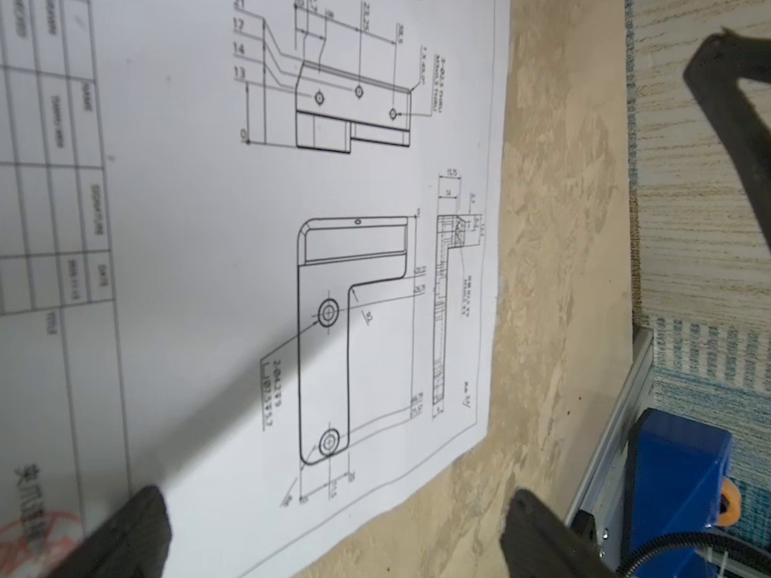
(1) Please say distance from gripper finger tip until the blue block at <674, 497>. Give it in inches. Leave out the unit.
Solution: 17.5
